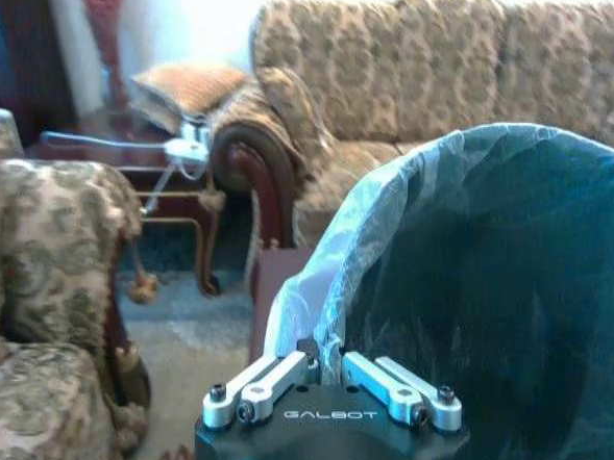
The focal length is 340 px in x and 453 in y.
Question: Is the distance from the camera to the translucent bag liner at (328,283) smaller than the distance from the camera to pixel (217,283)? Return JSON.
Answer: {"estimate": true}

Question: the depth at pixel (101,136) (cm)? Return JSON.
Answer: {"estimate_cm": 154}

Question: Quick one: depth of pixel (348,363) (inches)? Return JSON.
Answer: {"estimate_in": 6}

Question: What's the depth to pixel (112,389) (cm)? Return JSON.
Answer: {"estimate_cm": 88}

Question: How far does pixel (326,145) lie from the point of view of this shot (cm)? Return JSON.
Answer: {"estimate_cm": 147}

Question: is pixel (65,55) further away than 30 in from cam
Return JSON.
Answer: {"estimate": true}

